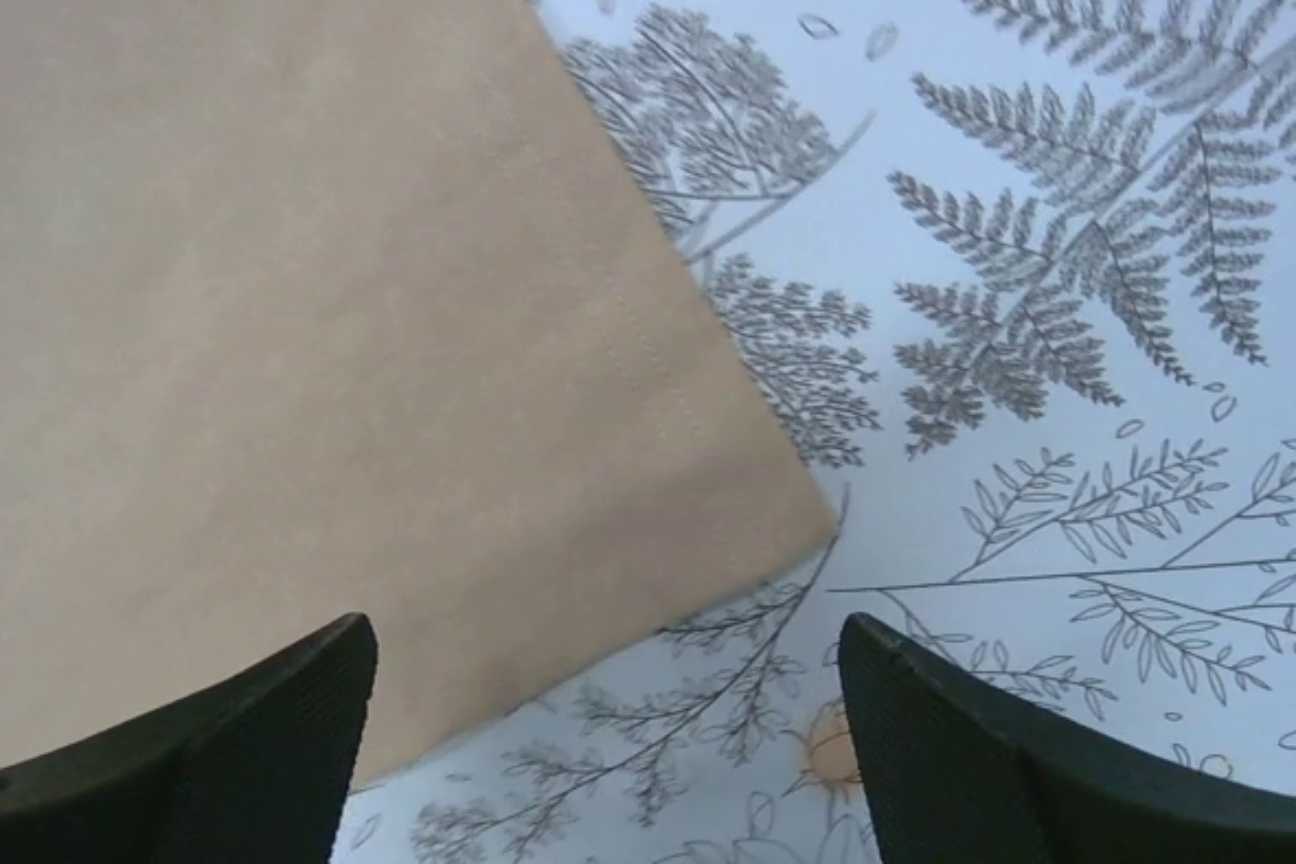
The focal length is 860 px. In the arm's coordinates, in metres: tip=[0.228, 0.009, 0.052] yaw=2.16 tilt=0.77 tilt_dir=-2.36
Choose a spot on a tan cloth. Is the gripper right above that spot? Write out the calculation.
Tan cloth: at (308, 323)
Going straight down, the gripper lands at: (638, 594)
Offset right in the picture ≈ -0.072 m
Offset up in the picture ≈ 0.059 m
Picture right, in the arm's axes = (cos(yaw), sin(yaw)) = (cos(2.16), sin(2.16)) = (-0.556, 0.831)
Picture up, in the arm's axes = (-sin(yaw), cos(yaw)) = (-0.831, -0.556)
Move = offset right × picture right + offset up × picture up = -0.072 × (-0.556, 0.831) + 0.059 × (-0.831, -0.556) = (-0.009, -0.093) m
Target = tip + move = (0.228, 0.009) + (-0.009, -0.093) = (0.219, -0.084) m
Length of the move = √((-0.009)² + (-0.093)²) = 0.093 m
Lined up (within 0.02 m)? 0.093 ≥ 0.02, so no
